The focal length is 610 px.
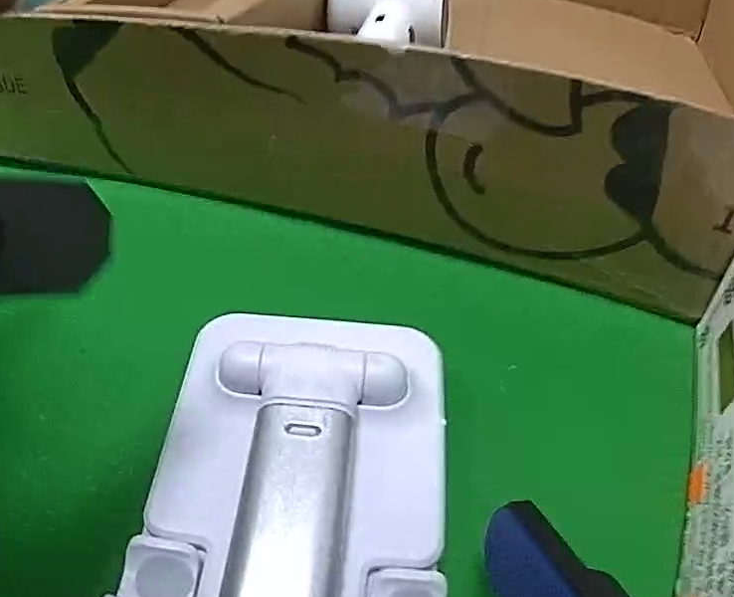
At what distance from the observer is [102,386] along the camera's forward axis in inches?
6.33

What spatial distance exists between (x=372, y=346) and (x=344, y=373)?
15mm

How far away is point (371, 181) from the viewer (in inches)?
7.93

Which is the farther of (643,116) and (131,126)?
(131,126)

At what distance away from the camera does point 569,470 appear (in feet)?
0.514

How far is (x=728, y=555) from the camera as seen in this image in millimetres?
114

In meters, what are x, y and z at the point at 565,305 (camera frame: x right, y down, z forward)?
(0.068, 0.002, 0.201)

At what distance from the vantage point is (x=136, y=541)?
0.114 m

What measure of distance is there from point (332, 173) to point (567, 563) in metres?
0.149

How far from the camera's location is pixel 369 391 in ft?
0.474

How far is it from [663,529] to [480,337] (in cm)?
8.1

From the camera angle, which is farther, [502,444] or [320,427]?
[502,444]

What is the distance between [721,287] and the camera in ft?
0.594

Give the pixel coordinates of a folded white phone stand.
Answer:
(280, 527)

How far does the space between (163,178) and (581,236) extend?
15.6 cm

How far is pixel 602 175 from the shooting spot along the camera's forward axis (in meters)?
0.175

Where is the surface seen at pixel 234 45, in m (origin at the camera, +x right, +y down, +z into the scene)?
(-0.039, -0.080, 0.177)
